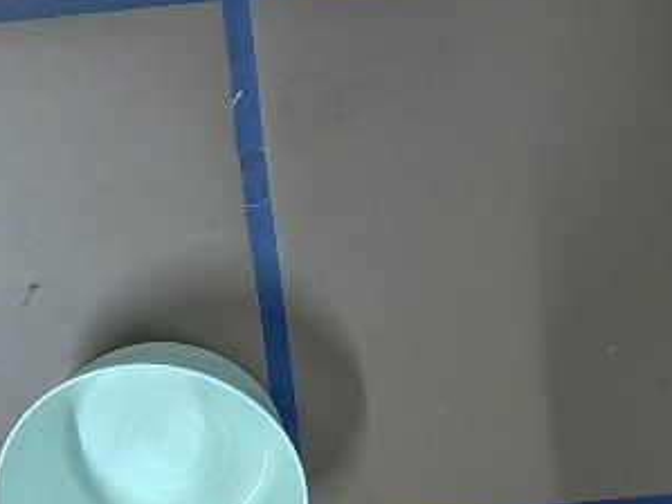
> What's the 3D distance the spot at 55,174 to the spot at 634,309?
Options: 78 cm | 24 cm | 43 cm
24 cm
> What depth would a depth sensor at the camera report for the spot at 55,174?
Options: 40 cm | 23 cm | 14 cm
40 cm
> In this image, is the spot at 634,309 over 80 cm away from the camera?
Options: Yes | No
No
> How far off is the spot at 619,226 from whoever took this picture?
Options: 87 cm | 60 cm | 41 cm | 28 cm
41 cm
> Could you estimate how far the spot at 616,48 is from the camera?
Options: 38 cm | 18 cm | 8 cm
38 cm
